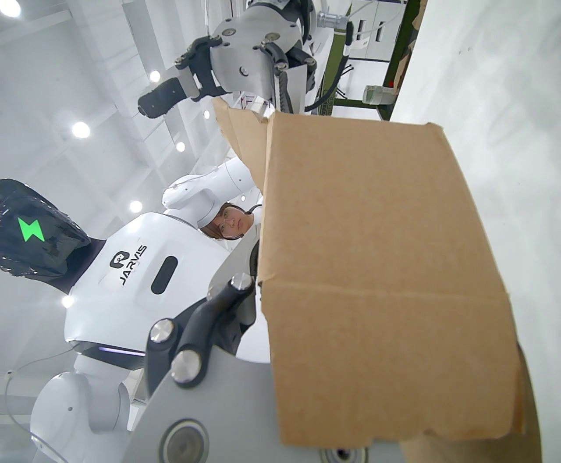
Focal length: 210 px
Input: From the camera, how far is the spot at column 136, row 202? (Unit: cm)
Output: 422.5 cm or so.
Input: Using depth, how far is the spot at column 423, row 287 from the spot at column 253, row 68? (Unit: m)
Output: Just about 0.183 m.
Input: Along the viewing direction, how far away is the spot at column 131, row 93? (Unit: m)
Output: The depth is 3.758 m.
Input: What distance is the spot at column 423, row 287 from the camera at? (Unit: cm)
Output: Around 5.9 cm.
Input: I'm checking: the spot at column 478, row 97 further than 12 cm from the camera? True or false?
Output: true
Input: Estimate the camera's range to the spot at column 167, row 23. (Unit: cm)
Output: Close to 375.4 cm.
